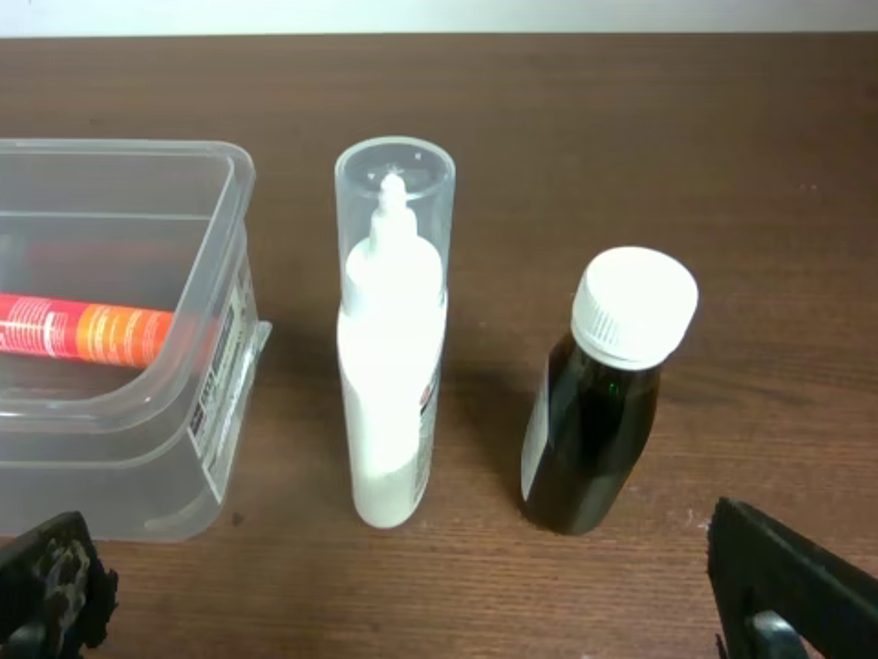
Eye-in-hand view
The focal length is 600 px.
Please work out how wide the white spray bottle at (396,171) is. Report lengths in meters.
I'd say 0.029 m.
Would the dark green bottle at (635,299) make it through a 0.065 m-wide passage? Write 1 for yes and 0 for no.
1
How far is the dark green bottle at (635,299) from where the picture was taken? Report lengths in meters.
Depth: 0.154 m.
